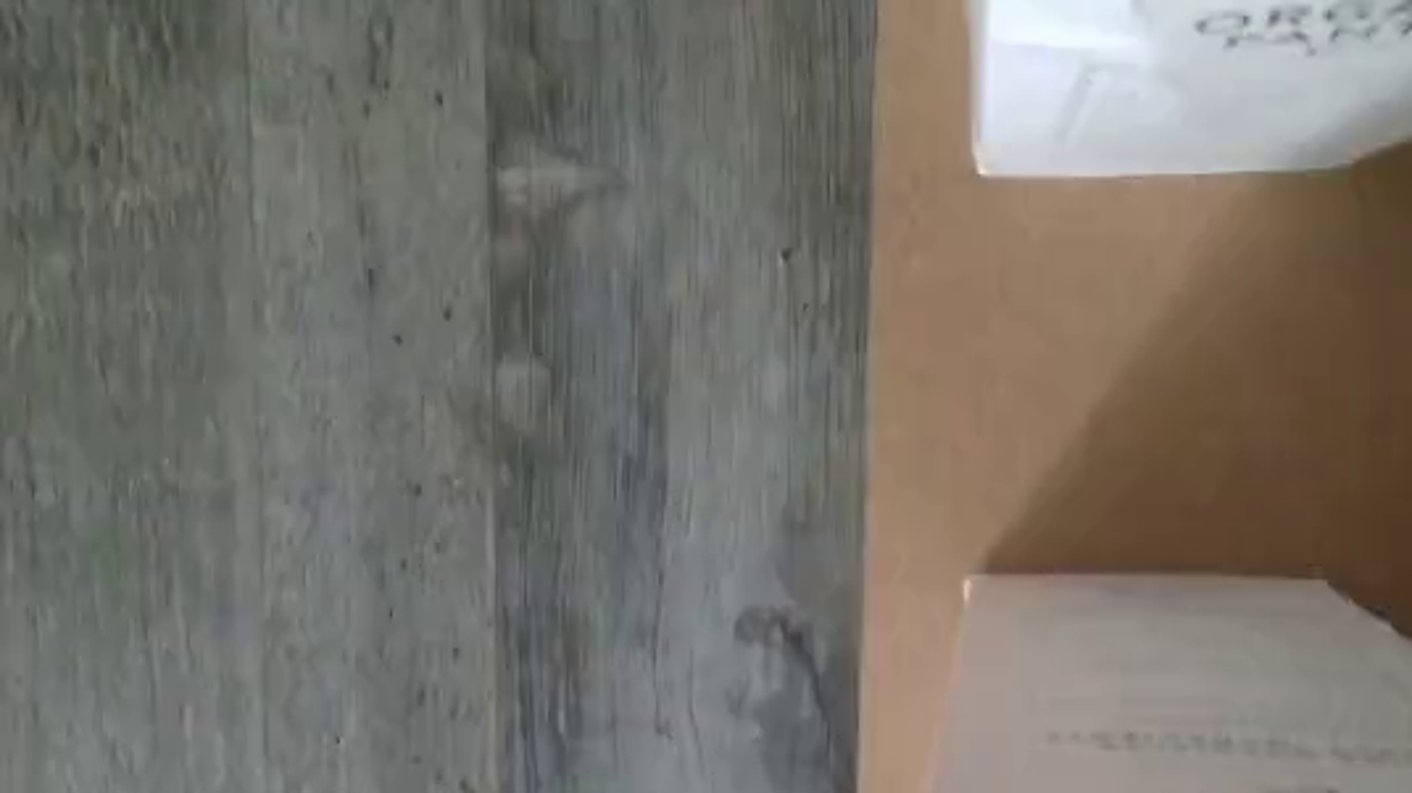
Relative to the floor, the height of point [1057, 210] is 7.1 cm.
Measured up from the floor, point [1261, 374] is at 7.3 cm.
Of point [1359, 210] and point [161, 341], point [161, 341] is lower.
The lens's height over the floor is 36.5 cm.
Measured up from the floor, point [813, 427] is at 0.0 cm.
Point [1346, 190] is 7.4 cm above the floor.
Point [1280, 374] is 7.4 cm above the floor.
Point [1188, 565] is 7.3 cm above the floor.
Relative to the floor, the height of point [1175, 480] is 7.3 cm.
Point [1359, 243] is 7.4 cm above the floor.
